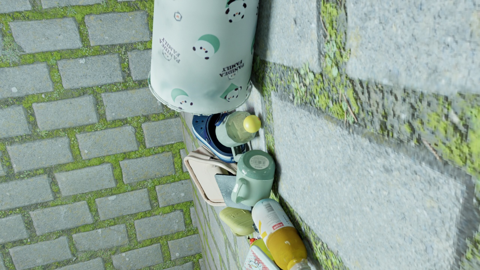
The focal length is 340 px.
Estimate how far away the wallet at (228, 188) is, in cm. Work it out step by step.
Endpoints: (214, 175), (251, 209)
Physical size ≈ 13.9 cm
Size in the image = √((251 − 214)² + (209 − 175)²) = 50 px
Distance from the camera = focal length × physical size ÷ size in the image = 340 × 13.9 ÷ 50 = 94.5 cm
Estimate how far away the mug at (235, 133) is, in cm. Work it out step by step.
Endpoints: (260, 120), (232, 160)
Physical size ≈ 12.1 cm
Size in the image = √((260 − 232)² + (160 − 120)²) = 49 px
Distance from the camera = focal length × physical size ÷ size in the image = 340 × 12.1 ÷ 49 = 84.0 cm
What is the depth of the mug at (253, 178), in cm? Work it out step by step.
Endpoints: (259, 149), (248, 206)
Physical size ≈ 12.5 cm
Size in the image = √((259 − 248)² + (206 − 149)²) = 58 px
Distance from the camera = focal length × physical size ÷ size in the image = 340 × 12.5 ÷ 58 = 73.3 cm
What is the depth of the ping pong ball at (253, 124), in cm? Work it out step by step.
Endpoints: (252, 114), (252, 133)
Physical size ≈ 4.2 cm
Size in the image = 133 − 114 = 19 px
Distance from the camera = focal length × physical size ÷ size in the image = 340 × 4.2 ÷ 19 = 75.2 cm
